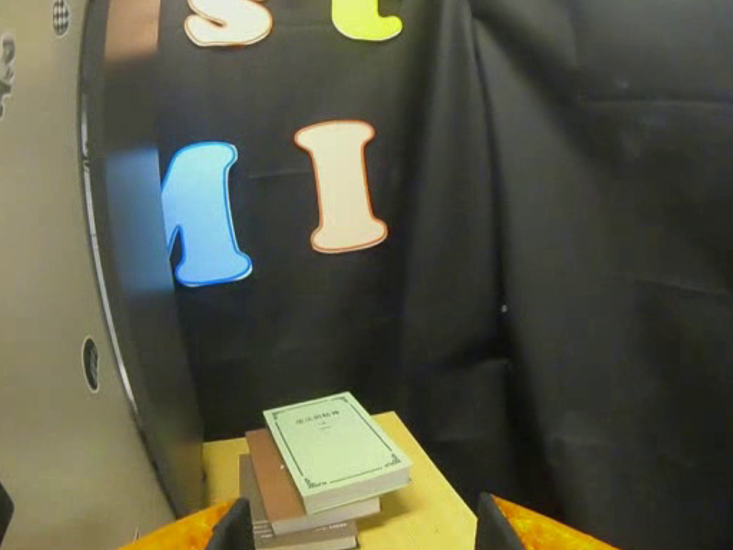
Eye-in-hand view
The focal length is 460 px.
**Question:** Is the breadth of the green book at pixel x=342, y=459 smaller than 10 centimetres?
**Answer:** no

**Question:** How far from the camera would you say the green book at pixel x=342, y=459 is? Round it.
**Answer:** 62 centimetres

